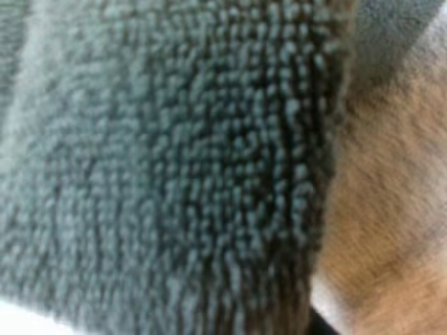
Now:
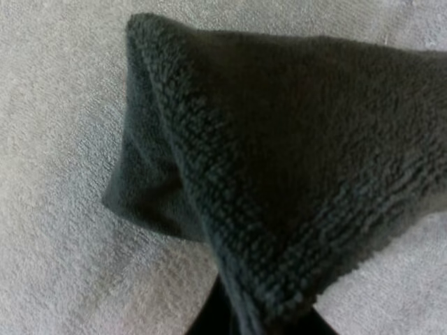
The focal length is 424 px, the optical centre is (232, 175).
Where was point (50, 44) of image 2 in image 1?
out of view
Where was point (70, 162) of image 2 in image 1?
out of view
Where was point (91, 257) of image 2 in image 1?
out of view
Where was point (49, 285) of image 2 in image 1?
out of view
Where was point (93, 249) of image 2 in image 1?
out of view
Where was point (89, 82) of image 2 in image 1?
out of view
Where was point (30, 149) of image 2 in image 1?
out of view
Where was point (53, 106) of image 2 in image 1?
out of view
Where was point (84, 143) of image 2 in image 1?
out of view
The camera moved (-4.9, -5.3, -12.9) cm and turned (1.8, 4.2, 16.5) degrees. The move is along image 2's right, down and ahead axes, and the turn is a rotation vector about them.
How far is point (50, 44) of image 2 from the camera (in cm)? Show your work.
In image 1: out of view, so can't triangulate
Depth ≈ 28.8 cm
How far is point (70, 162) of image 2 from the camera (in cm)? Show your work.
In image 1: out of view, so can't triangulate
Depth ≈ 30.0 cm
